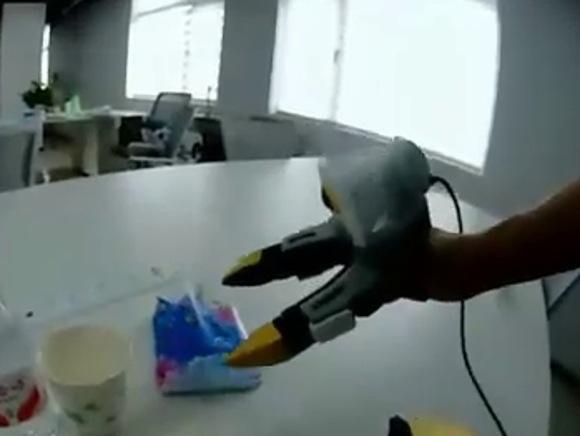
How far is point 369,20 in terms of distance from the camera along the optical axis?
226.9 cm

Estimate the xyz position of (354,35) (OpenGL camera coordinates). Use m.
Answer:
(0.554, 1.361, -2.387)

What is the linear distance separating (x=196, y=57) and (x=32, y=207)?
10.756 feet

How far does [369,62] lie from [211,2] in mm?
1834

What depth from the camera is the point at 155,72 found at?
3.845 metres

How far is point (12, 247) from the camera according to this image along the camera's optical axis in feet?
1.525

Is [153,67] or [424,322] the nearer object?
[424,322]

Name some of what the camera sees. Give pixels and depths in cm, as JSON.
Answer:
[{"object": "tissue pack", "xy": [195, 341], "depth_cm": 33.8}]

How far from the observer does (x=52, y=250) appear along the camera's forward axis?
0.478m

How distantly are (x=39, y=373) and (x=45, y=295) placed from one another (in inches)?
10.29

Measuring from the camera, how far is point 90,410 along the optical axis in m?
0.205

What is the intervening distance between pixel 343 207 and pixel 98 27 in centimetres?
587.4

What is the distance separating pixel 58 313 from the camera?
0.350 metres

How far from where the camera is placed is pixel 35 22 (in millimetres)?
3640

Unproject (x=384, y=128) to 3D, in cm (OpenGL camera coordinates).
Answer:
(70.7, 64.2, -245.0)

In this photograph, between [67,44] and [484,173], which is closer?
[484,173]

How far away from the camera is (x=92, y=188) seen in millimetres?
765

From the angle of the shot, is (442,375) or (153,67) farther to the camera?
(153,67)
